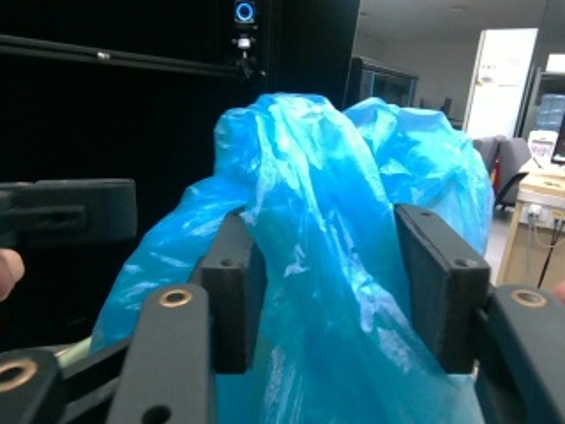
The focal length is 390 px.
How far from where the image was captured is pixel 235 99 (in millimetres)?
1494

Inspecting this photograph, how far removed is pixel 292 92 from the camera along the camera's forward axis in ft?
4.815

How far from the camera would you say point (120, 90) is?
1.160 metres

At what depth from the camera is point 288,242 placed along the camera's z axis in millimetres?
90

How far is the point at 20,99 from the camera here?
980 millimetres

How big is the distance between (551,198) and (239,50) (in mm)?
1267

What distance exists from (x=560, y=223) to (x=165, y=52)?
4.933ft

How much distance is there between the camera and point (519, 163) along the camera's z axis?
11.139ft

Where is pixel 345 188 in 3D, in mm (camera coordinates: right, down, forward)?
(17, -6, 102)

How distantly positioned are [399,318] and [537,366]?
1.36 inches

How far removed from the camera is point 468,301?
0.072 m

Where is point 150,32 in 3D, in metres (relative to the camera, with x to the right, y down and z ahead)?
(-0.408, -0.559, 1.205)

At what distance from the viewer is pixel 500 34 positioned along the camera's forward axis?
13.536 feet

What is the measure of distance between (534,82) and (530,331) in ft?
16.891

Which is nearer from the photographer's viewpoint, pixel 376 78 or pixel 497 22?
pixel 376 78

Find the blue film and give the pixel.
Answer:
[325, 265]

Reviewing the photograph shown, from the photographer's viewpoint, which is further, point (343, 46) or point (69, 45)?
point (343, 46)

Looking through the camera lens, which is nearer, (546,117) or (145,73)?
(145,73)
